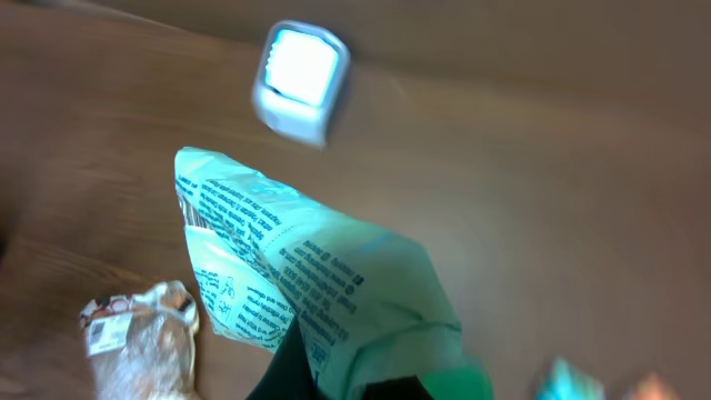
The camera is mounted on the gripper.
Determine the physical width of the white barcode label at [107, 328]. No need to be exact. 5 cm.
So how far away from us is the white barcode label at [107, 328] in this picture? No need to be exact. 41 cm.
